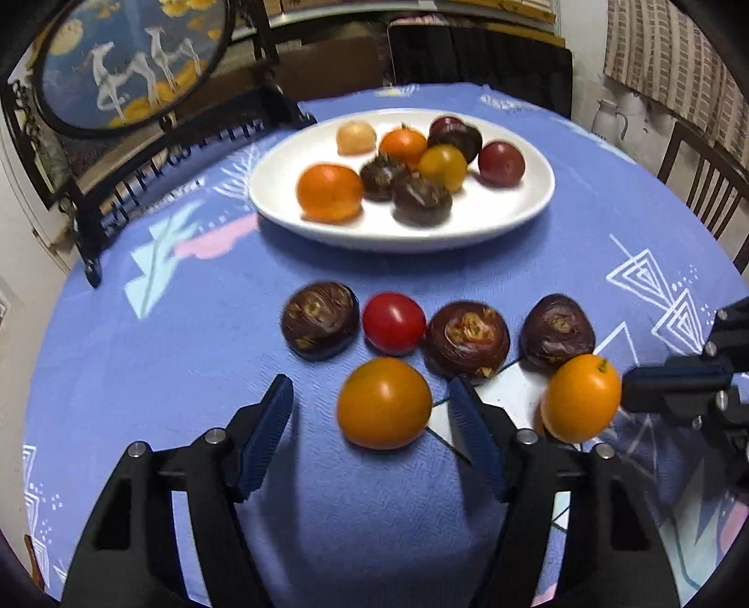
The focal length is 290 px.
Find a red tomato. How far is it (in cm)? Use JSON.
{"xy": [394, 322], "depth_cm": 12.7}
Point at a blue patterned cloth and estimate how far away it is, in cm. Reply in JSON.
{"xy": [164, 374], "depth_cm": 14.8}
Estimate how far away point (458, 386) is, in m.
0.107
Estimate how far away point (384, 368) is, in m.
0.107
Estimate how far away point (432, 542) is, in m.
0.086
